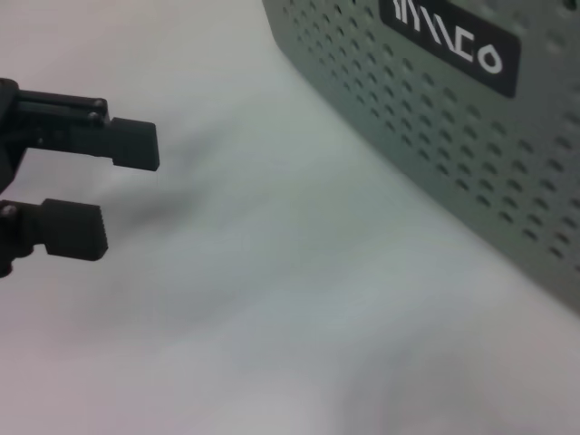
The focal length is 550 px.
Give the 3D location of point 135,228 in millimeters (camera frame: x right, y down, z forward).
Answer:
(-81, 5, 278)

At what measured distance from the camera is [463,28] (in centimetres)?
15.2

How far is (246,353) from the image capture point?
23.3 cm

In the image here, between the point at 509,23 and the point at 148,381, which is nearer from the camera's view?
the point at 509,23

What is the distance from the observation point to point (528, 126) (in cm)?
15.8

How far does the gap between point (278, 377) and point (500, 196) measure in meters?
0.112

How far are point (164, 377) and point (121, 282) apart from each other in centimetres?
5.4

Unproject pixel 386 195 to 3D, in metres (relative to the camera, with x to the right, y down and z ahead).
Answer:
(0.043, -0.011, 0.260)

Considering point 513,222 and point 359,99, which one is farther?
point 359,99

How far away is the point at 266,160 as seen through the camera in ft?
0.932

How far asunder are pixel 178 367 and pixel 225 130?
130 millimetres

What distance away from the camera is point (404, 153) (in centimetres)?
23.8

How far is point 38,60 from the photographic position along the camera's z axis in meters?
0.362

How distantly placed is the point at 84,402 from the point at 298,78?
19.6cm

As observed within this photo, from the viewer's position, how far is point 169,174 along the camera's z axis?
11.50 inches

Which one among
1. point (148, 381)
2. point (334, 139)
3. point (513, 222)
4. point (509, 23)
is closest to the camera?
point (509, 23)

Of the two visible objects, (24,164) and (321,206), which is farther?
(24,164)

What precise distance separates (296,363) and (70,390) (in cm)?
10.0

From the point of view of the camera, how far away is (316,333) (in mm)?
232

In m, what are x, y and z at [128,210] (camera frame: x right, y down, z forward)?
(-0.087, -0.004, 0.284)

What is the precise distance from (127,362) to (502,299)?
6.34 inches

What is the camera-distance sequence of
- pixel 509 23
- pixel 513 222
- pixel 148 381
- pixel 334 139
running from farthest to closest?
pixel 334 139, pixel 148 381, pixel 513 222, pixel 509 23

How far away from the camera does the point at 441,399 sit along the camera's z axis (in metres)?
0.209
